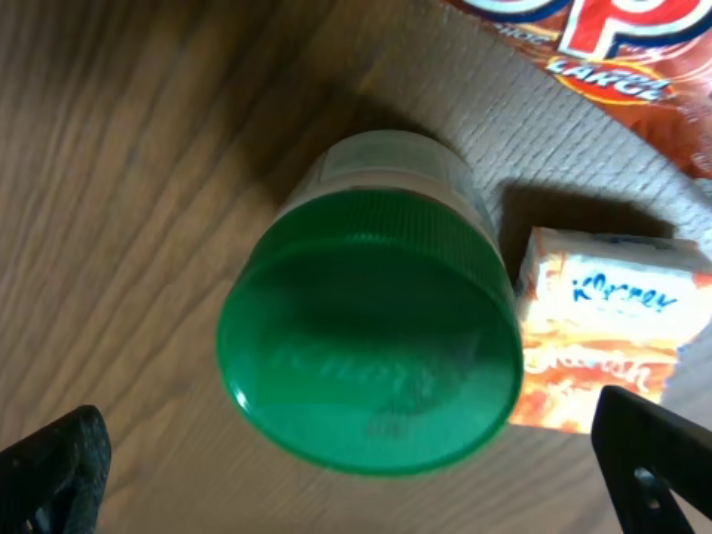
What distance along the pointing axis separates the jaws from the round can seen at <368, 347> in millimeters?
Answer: 10 mm
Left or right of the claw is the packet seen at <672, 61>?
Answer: right
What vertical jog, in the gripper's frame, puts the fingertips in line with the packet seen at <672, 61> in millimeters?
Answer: up: 68 mm
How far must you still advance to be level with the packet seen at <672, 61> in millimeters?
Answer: 53 mm
